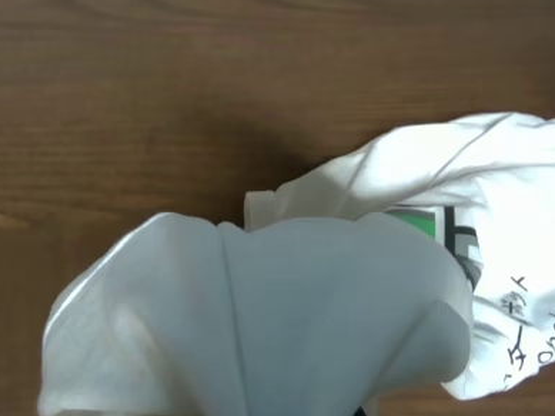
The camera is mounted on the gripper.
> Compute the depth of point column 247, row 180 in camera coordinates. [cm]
38.7 cm
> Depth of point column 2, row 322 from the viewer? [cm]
32.6 cm
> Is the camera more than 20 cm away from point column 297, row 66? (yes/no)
Yes
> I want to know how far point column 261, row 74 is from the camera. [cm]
43.5 cm
